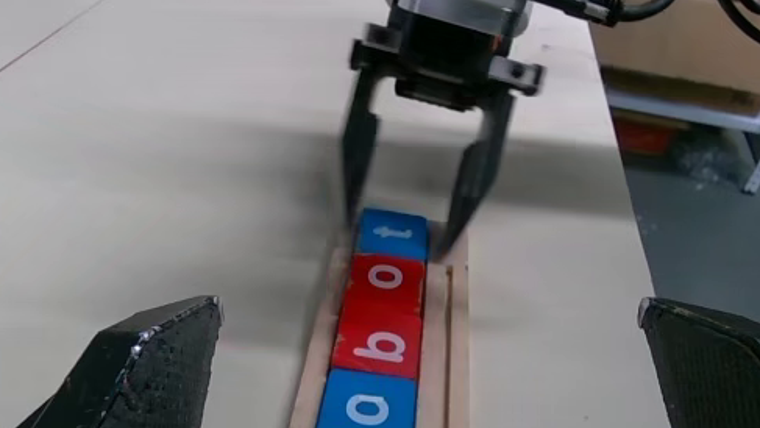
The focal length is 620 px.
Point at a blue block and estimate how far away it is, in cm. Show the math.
Pixel: (367, 408)
Endpoints: (322, 405), (413, 417)
Apparent span = √((413 − 322)² + (417 − 405)²) = 92 px
Physical span ≈ 3.3 cm
Depth = focal length × physical span / apparent span = 620 × 3.3 / 92 = 22.2 cm
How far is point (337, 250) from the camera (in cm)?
29.6
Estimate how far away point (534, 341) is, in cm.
26.7
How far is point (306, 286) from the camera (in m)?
0.277
